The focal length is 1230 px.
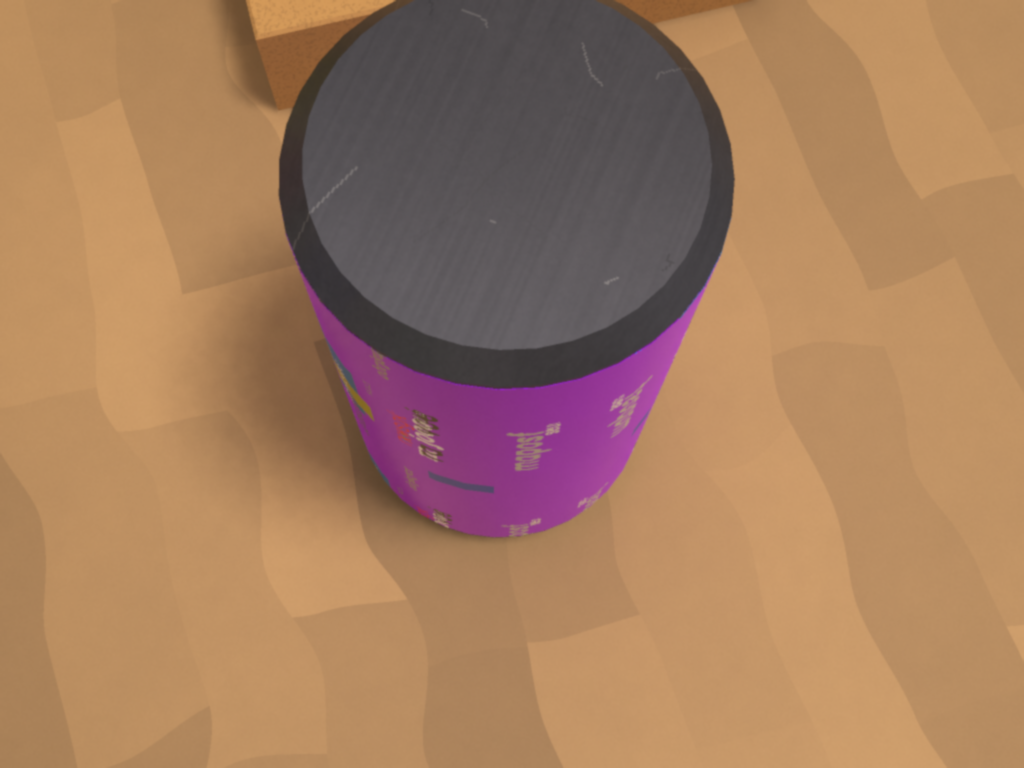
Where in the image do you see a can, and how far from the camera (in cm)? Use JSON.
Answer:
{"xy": [504, 243], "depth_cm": 17.0}

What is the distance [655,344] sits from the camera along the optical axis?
17.4 centimetres

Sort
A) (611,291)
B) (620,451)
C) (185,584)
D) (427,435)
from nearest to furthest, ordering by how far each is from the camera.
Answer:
(611,291), (427,435), (620,451), (185,584)

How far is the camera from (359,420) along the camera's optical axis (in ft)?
0.79

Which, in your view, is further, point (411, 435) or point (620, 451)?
point (620, 451)

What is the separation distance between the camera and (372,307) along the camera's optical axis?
167mm

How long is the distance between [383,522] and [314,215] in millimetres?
124

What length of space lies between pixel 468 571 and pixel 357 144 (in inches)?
5.11

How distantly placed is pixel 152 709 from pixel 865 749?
0.511 feet

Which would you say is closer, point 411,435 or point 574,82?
point 574,82

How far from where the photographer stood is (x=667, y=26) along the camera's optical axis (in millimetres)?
322

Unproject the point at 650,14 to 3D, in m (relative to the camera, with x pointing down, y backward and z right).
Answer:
(-0.095, -0.317, 0.036)

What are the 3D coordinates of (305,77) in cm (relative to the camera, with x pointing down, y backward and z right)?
(-7.5, -30.1, -5.1)

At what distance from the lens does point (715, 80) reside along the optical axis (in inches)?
12.49

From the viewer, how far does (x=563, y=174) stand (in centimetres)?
17.3

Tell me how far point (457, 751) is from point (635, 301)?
137 millimetres

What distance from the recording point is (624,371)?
0.18m

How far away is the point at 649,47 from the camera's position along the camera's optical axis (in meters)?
0.18
